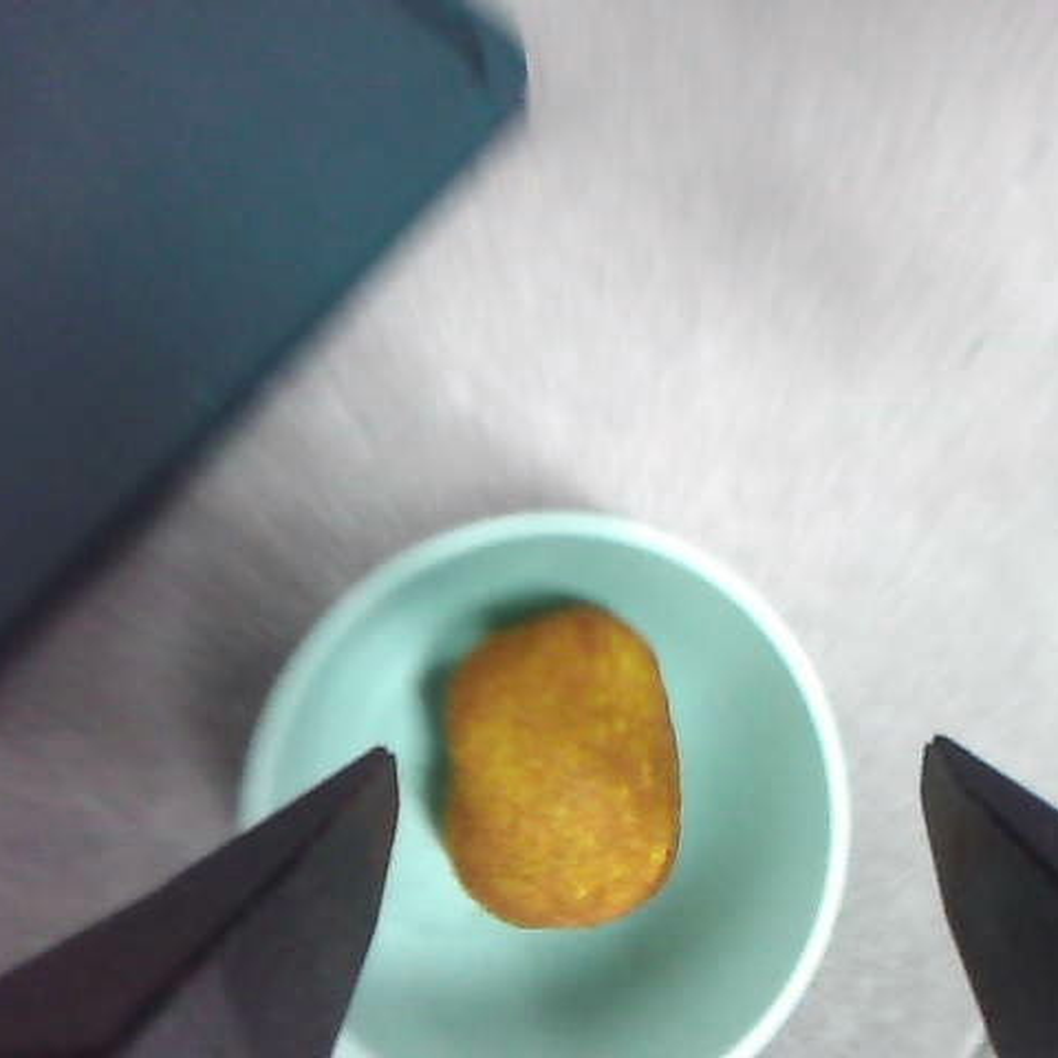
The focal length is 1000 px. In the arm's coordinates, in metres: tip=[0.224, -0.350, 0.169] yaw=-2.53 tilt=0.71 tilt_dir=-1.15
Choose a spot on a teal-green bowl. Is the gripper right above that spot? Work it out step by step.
Teal-green bowl: at (770, 730)
Spot straight below the gripper: (599, 819)
Gap right in the picture ≈ 0.041 m
Gap up in the picture ≈ 0.020 m
Picture right, in the arm's axes = (cos(yaw), sin(yaw)) = (cos(-2.53), sin(-2.53)) = (-0.819, -0.574)
Picture up, in the arm's axes = (-sin(yaw), cos(yaw)) = (0.574, -0.819)
Move = gap right × picture right + gap up × picture up = 0.041 × (-0.819, -0.574) + 0.020 × (0.574, -0.819) = (-0.022, -0.040) m
New position = tip + move = (0.224, -0.350) + (-0.022, -0.040) = (0.202, -0.390) m
Distance to move = √((-0.022)² + (-0.040)²) = 0.046 m
Lined up (within 0.02 m)? 0.046 ≥ 0.02, so no
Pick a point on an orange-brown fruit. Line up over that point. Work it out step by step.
Orange-brown fruit: at (563, 763)
Spot straight below the gripper: (599, 819)
Gap right in the picture ≈ -0.008 m
Gap up in the picture ≈ 0.011 m
Picture right, in the arm's axes = (cos(yaw), sin(yaw)) = (cos(-2.53), sin(-2.53)) = (-0.819, -0.574)
Picture up, in the arm's axes = (-sin(yaw), cos(yaw)) = (0.574, -0.819)
Move = gap right × picture right + gap up × picture up = -0.008 × (-0.819, -0.574) + 0.011 × (0.574, -0.819) = (0.013, -0.004) m
New position = tip + move = (0.224, -0.350) + (0.013, -0.004) = (0.237, -0.354) m
Distance to move = √(0.013² + (-0.004)²) = 0.014 m
Lined up before moving (within 0.02 m)? 0.014 < 0.02, so yes
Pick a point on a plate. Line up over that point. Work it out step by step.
Plate: at (371, 688)
Spot straight below the gripper: (599, 819)
Gap right in the picture ≈ -0.053 m
Gap up in the picture ≈ 0.032 m
Picture right, in the arm's axes = (cos(yaw), sin(yaw)) = (cos(-2.53), sin(-2.53)) = (-0.819, -0.574)
Picture up, in the arm's axes = (-sin(yaw), cos(yaw)) = (0.574, -0.819)
Move = gap right × picture right + gap up × picture up = -0.053 × (-0.819, -0.574) + 0.032 × (0.574, -0.819) = (0.062, 0.004) m
New position = tip + move = (0.224, -0.350) + (0.062, 0.004) = (0.286, -0.346) m
Distance to move = √(0.062² + 0.004²) = 0.062 m
Lined up before moving (within 0.02 m)? 0.062 ≥ 0.02, so no
